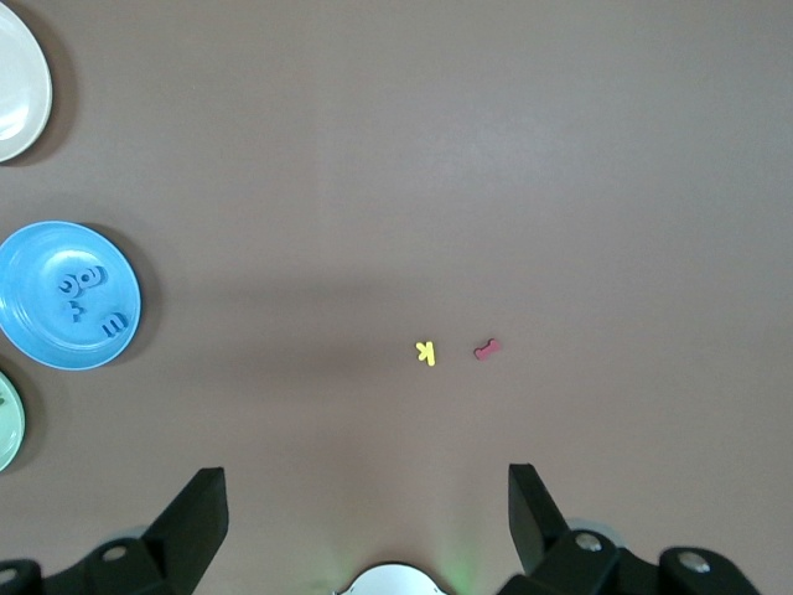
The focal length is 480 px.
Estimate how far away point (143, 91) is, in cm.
59.3
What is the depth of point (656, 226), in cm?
60.9
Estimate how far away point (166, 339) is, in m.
0.655
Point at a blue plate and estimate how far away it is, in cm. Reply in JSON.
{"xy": [70, 291], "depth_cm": 63.4}
